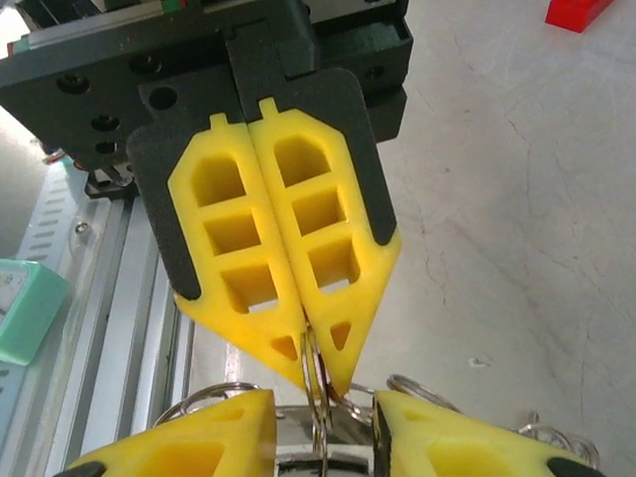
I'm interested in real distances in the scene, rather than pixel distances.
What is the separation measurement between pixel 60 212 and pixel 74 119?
0.948 ft

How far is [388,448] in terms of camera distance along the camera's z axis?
0.07 m

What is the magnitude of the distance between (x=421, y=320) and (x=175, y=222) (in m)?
0.20

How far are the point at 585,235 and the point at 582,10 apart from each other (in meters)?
0.20

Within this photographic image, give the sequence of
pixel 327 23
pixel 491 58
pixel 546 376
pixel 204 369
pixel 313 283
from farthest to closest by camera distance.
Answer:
pixel 491 58 → pixel 204 369 → pixel 546 376 → pixel 327 23 → pixel 313 283

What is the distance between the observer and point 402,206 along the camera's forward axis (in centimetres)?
30.7

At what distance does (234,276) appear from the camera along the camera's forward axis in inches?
3.82

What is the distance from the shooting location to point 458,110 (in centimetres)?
34.7

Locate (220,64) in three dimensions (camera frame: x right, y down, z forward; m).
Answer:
(-0.022, -0.040, 0.105)

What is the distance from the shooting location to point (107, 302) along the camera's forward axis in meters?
0.31

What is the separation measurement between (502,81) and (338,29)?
27.7cm

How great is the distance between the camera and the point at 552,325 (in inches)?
9.69

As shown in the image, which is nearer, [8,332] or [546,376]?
[546,376]

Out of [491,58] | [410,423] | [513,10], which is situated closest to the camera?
[410,423]

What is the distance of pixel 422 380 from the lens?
24.3 centimetres

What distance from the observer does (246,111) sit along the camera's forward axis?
0.322 ft

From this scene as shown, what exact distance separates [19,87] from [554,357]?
0.831 ft

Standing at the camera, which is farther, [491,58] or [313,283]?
[491,58]

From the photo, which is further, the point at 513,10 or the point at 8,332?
the point at 513,10

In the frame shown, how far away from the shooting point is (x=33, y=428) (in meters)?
0.27

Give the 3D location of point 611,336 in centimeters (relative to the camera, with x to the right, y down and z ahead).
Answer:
(15.4, 5.2, 23.8)

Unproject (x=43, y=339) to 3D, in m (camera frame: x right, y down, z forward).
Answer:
(-0.180, 0.066, 0.295)

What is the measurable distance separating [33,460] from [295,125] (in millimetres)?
269
